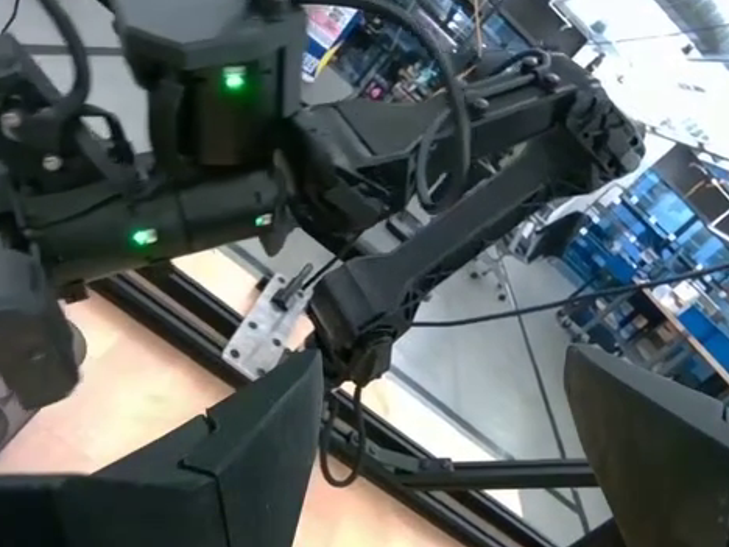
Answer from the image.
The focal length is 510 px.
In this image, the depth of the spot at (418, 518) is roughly 50cm.
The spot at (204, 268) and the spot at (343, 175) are 34cm apart.
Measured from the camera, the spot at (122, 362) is 41cm away.
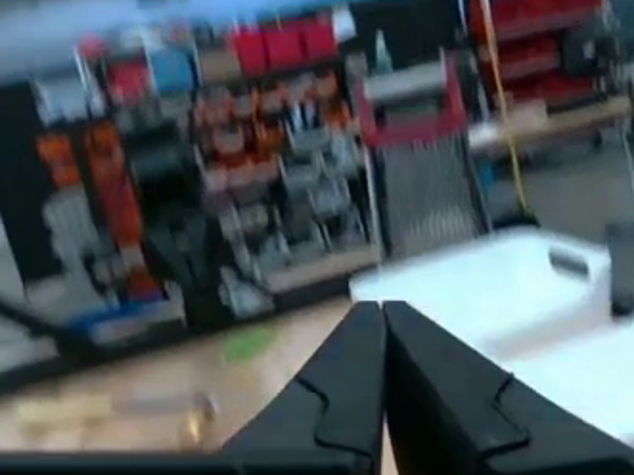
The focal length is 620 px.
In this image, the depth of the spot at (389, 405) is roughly 9cm.
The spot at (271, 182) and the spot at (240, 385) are 186cm apart.
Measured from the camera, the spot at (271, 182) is 244cm away.
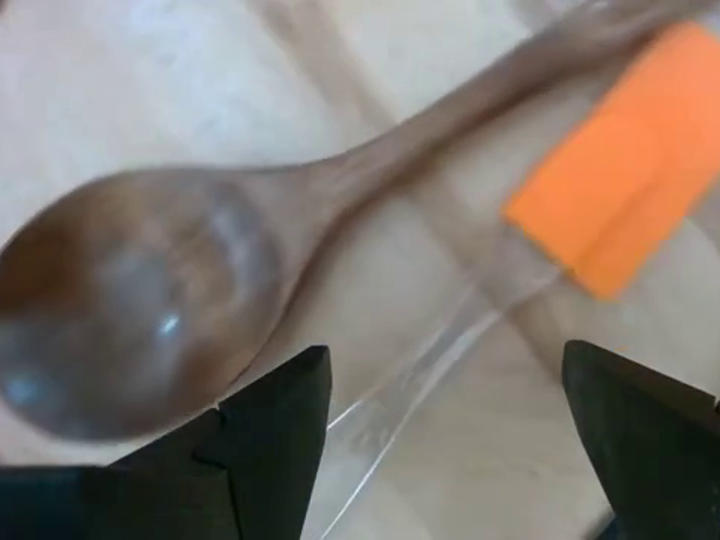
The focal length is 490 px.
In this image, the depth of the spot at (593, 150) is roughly 11cm.
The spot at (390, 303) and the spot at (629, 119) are 7cm apart.
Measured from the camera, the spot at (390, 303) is 12cm away.
